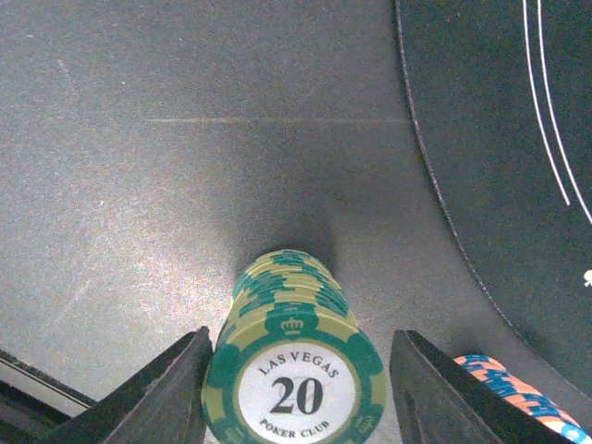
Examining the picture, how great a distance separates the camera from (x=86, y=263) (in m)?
0.138

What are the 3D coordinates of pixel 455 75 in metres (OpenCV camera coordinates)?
(0.059, -0.053, 0.130)

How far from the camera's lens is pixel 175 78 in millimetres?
126

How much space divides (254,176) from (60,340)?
10.3 centimetres

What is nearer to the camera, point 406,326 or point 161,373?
point 161,373

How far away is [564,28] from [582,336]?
0.414 feet

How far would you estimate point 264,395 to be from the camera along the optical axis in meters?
0.077

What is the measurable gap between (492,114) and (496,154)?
0.015m

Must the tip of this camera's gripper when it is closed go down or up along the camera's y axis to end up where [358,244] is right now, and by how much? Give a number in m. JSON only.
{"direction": "up", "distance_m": 0.025}

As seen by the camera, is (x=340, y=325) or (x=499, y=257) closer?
(x=340, y=325)

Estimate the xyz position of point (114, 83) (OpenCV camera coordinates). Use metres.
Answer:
(-0.062, -0.048, 0.125)

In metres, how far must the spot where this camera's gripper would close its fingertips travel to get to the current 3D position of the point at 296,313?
0.024

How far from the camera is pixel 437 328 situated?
154mm

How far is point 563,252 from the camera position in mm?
148

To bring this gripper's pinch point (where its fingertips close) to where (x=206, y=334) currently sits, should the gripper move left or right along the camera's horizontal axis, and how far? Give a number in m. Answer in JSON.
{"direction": "left", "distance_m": 0.024}

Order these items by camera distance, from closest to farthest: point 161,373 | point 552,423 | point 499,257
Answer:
point 161,373
point 552,423
point 499,257

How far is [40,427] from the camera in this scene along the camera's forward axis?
150 millimetres

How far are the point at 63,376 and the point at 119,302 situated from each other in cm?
4.2

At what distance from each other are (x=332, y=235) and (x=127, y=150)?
83mm

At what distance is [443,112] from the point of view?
13.2 cm

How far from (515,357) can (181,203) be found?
15.8 centimetres

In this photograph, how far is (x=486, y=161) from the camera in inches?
5.41

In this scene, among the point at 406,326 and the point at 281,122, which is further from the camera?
the point at 406,326

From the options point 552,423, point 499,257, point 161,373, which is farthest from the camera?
point 499,257

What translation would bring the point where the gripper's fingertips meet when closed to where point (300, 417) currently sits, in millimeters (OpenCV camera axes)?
(-1, 9, -17)

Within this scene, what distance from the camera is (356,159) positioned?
136 millimetres

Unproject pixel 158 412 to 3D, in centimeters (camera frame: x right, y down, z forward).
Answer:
(-2.3, 3.2, 6.2)
